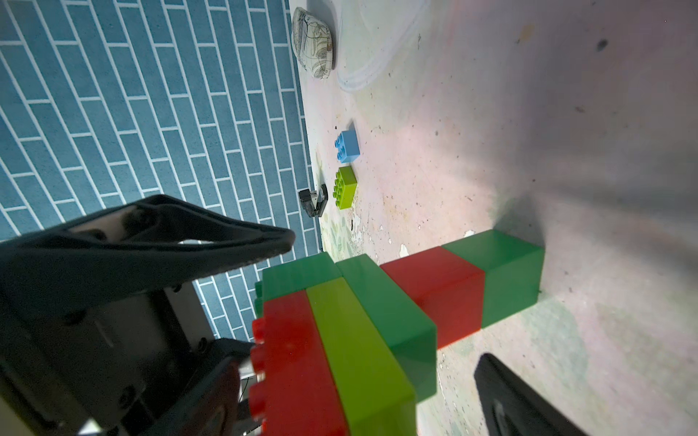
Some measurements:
**how far is it point <319, 372> to point <561, 333>
Report lengths in cm. Number only.**
12.6

**How far away from the viewer does point <275, 383> sit, in cm? Number only.**
7.1

**Check if point <600, 117> is closer to camera than point <319, 372>. Answer yes or no.**
No

**So how far away from us is point <309, 409> in this picture, in cm? Number only.**
6.4

**Work out how much farther point <314, 234> lies from the camera than point <561, 333> does. Report lengths in cm. Number only.**
69.5

**In three-dimensional space, how far apart are point <275, 383> and point <314, 234>, in cm? Number only.**
75.5

**From where this photo was taken, how far away is point <353, 365>, in cm? Number only.**
7.4

